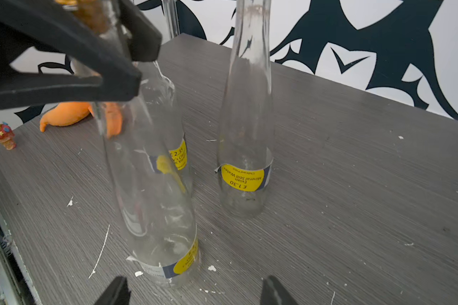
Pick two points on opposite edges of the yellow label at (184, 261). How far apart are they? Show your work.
True size ≈ 3.6 cm
Edge pixels: (176, 273), (198, 245)
Size in the image = sqrt((198 - 176)^2 + (273 - 245)^2) = 36 px
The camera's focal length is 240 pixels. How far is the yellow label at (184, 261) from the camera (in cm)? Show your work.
Distance = focal length * true size / size in the image = 240 * 3.6 / 36 = 24.0 cm
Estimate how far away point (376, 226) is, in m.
0.34
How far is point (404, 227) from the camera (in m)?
0.33
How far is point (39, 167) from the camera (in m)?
0.50
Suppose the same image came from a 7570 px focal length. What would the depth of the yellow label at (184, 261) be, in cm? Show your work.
Distance = focal length * true size / size in the image = 7570 * 3.6 / 36 = 757.0 cm
